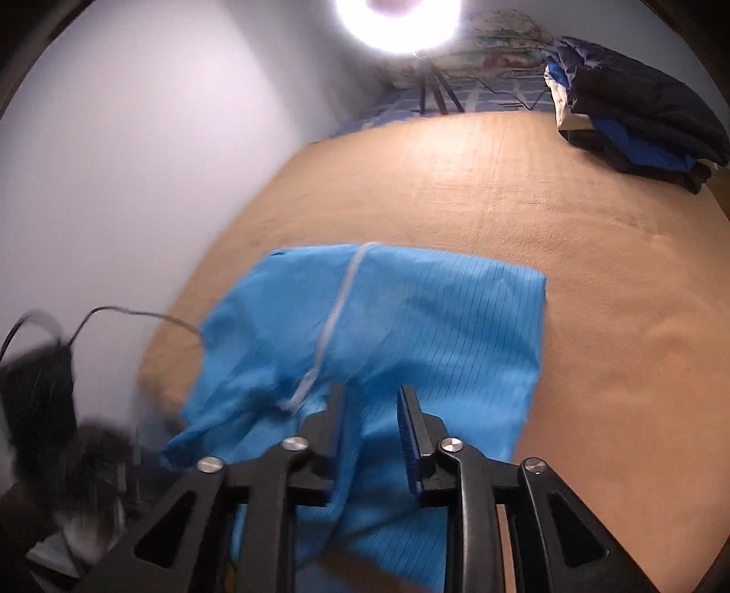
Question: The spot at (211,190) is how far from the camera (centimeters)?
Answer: 53 centimeters

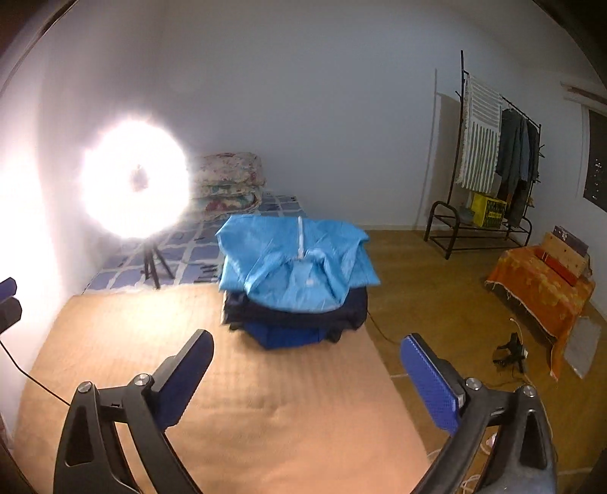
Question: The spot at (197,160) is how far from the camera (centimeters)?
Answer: 109 centimeters

